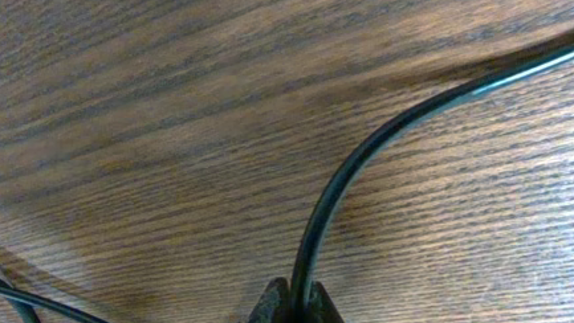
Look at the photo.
Measured from the camera, the spot at <265, 278> is 12.0 centimeters away.
The camera's distance to the spot at <9, 212> comes out to 15.2 centimeters.
The spot at <3, 125> lies at roughly 14.2 centimeters from the camera.
The spot at <529, 217> is at a depth of 9.1 centimeters.
